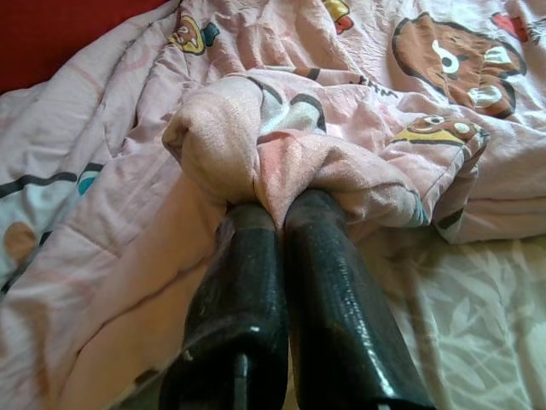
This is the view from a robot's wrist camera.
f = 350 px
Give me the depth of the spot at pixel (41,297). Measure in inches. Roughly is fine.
It's 11 in away.

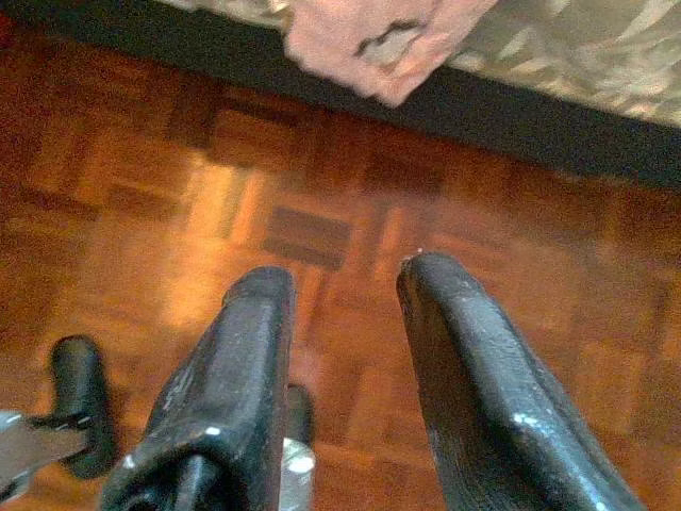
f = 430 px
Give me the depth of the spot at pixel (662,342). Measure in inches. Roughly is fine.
It's 29 in away.

